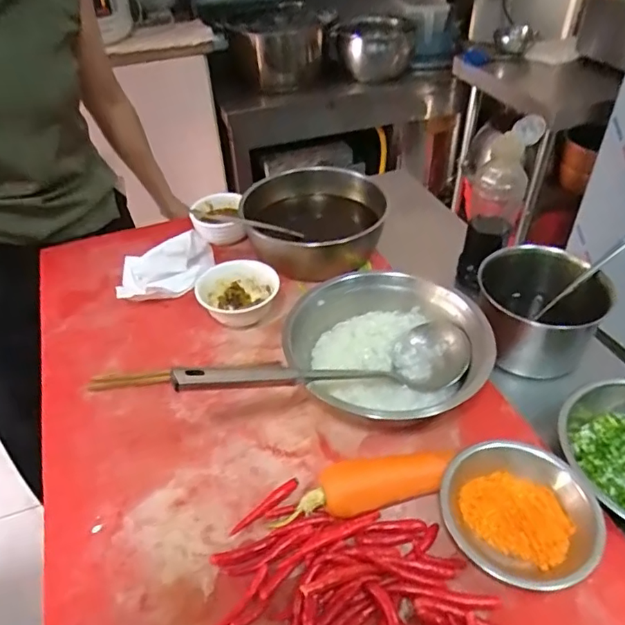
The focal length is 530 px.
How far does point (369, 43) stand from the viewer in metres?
1.667

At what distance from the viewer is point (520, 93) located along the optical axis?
5.640 feet

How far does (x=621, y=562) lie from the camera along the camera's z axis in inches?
18.59

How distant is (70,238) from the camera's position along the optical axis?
34.90 inches

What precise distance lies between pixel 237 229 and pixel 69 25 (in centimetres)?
35.7

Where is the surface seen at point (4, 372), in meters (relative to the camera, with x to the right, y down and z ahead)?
(-0.531, 0.103, 0.907)

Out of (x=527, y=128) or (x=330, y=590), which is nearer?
(x=330, y=590)

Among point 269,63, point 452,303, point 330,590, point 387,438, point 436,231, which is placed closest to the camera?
point 330,590

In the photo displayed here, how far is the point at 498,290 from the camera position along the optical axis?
0.728m

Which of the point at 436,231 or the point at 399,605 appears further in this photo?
the point at 436,231

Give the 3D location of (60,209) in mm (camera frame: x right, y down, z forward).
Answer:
(-408, -167, 851)

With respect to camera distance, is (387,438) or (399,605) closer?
(399,605)

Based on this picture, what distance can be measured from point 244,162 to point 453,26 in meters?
0.963

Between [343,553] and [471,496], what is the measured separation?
0.133 metres

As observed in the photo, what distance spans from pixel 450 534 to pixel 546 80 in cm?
163.6

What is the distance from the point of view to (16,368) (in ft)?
2.987

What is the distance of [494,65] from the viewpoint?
1.655 meters

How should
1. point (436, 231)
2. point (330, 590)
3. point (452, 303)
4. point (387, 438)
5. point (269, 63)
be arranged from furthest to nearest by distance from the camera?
point (436, 231) > point (269, 63) > point (452, 303) > point (387, 438) > point (330, 590)

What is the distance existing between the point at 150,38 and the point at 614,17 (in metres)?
1.321

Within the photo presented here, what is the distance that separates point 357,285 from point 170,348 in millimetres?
254

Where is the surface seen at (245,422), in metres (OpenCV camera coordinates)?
(-0.076, 0.125, 0.598)

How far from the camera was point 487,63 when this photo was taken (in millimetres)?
1659

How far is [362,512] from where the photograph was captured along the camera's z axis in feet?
1.650
